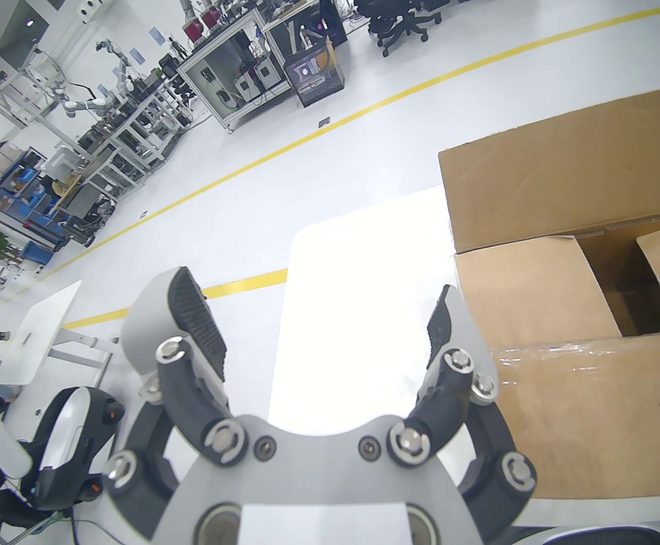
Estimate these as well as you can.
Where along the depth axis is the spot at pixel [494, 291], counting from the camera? Around 10.2 in
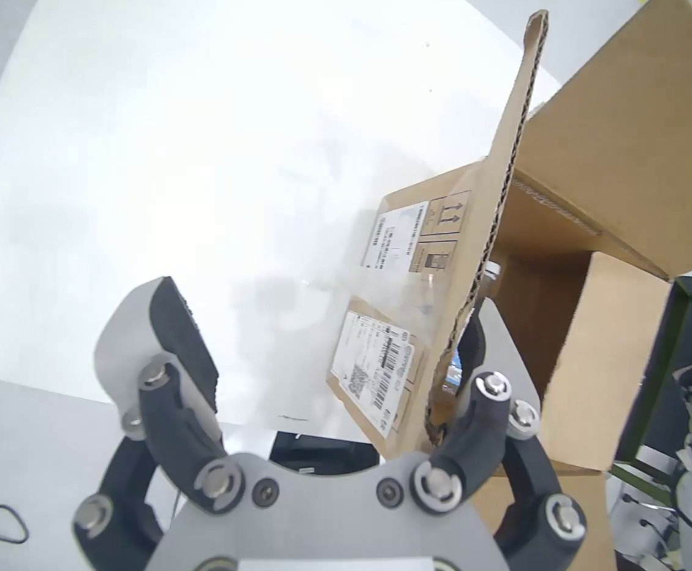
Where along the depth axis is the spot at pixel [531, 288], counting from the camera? Around 15.4 in
